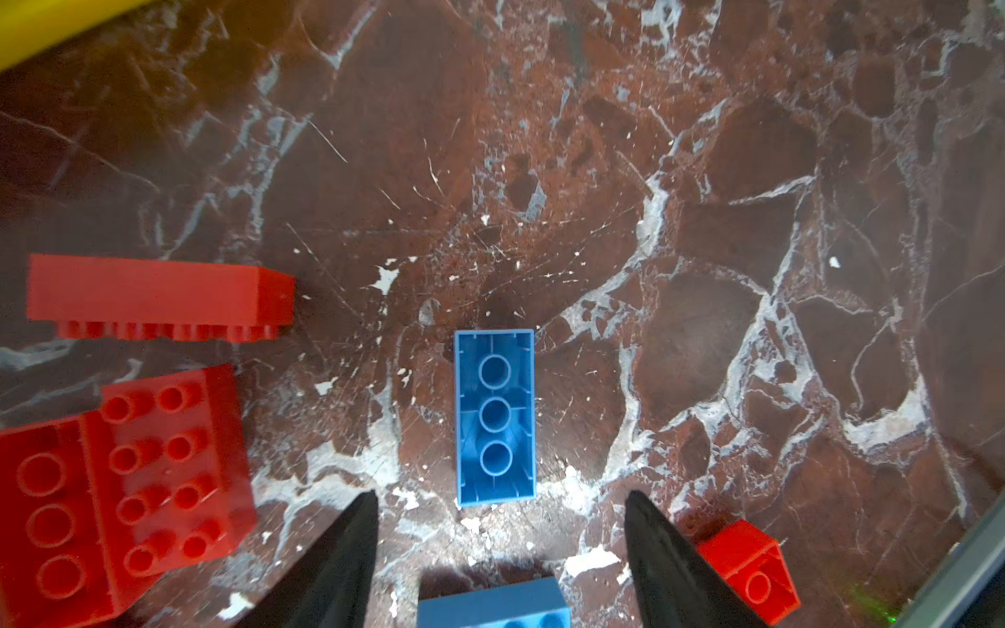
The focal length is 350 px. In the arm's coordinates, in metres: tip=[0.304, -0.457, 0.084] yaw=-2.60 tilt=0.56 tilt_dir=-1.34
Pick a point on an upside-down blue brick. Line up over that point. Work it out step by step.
Upside-down blue brick: at (495, 416)
Where the gripper would land: (478, 454)
Gap right in the image ≈ 0.007 m
Gap up in the image ≈ 0.013 m
Image right, in the arm's axes = (cos(yaw), sin(yaw)) = (cos(-2.60), sin(-2.60)) = (-0.857, -0.516)
Image up, in the arm's axes = (-sin(yaw), cos(yaw)) = (0.516, -0.857)
Move = gap right * image right + gap up * image up = 0.007 * (-0.857, -0.516) + 0.013 * (0.516, -0.857) = (0.001, -0.015) m
Target = tip + move = (0.304, -0.457) + (0.001, -0.015) = (0.305, -0.472) m
Distance to move = sqrt(0.001^2 + (-0.015)^2) = 0.015 m
Lined up before the move (within 0.02 m)? 0.015 < 0.02, so yes
